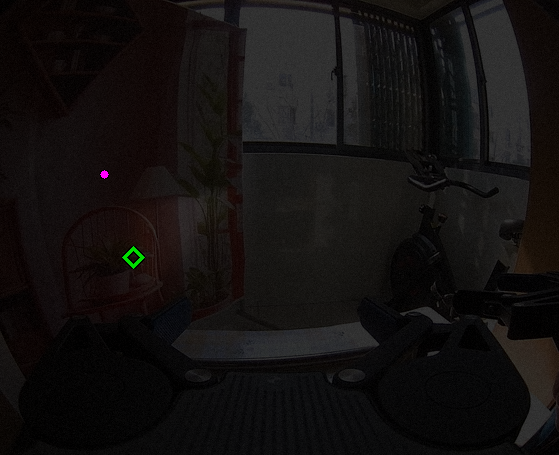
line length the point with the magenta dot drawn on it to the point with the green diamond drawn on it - 332mm
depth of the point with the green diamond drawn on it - 894mm
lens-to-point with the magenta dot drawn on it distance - 745mm
